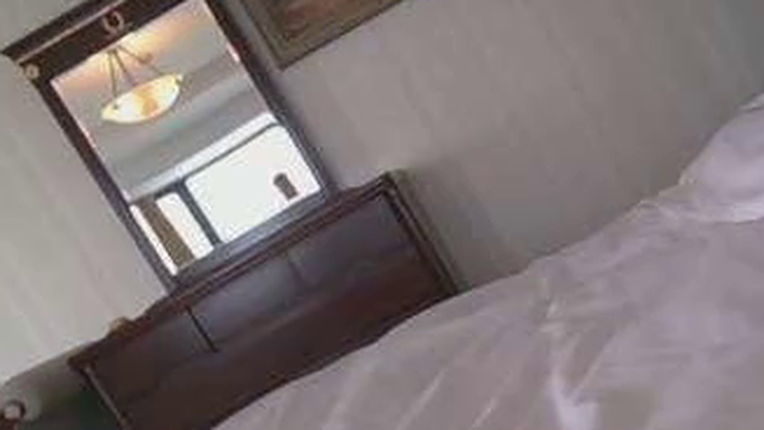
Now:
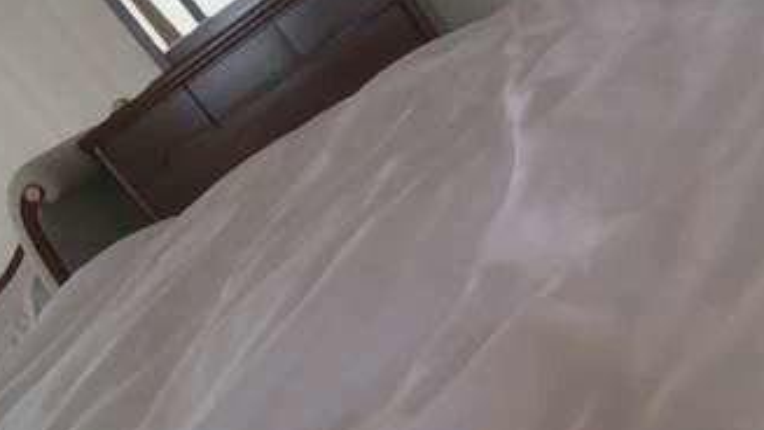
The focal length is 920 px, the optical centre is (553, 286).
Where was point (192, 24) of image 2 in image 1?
[205, 244]
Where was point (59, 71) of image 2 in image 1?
[64, 285]
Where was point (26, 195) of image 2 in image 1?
[6, 411]
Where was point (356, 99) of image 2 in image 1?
[370, 353]
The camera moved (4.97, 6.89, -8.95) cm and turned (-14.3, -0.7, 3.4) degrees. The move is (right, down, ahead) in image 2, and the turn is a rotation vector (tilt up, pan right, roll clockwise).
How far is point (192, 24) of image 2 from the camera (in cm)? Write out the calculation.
Same point in image 1: (205, 244)
Lens distortion: small
Without the rotation = (205, 244) rotated by (14.3, 0.7, -3.4) degrees = (195, 29)
Parallax in y = 29 - 24 = 5 px, too small to triangulate
Depth ≈ 321.6 cm
